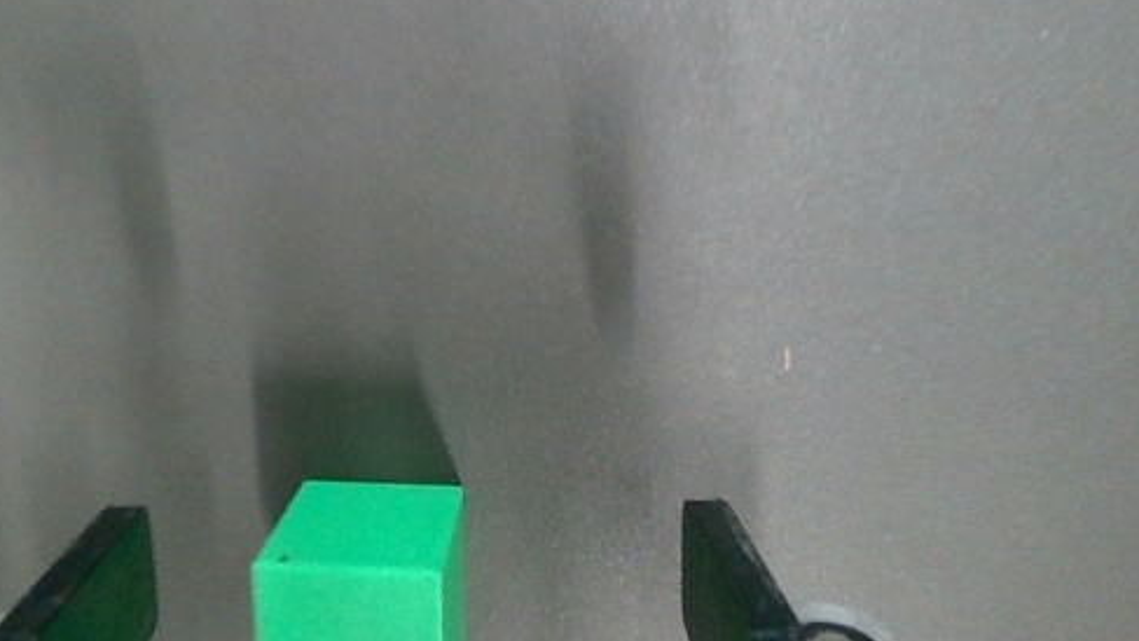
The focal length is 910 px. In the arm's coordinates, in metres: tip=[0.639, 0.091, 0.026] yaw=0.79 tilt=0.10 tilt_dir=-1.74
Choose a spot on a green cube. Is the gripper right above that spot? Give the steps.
Green cube: pixel (361, 611)
Where the gripper would land: (420, 563)
Offset right in the picture ≈ -0.009 m
Offset up in the picture ≈ -0.003 m
Picture right, in the arm's axes = (cos(yaw), sin(yaw)) = (cos(0.79), sin(0.79)) = (0.704, 0.710)
Picture up, in the arm's axes = (-sin(yaw), cos(yaw)) = (-0.710, 0.704)
Move = offset right * picture right + offset up * picture up = -0.009 * (0.704, 0.710) + (-0.003) * (-0.710, 0.704) = (-0.004, -0.009) m
Goal = tip + move = (0.639, 0.091) + (-0.004, -0.009) = (0.635, 0.082) m
Distance to move = sqrt((-0.004)^2 + (-0.009)^2) = 0.010 m
Lined up (within 0.02 m)? 0.010 < 0.02, so yes
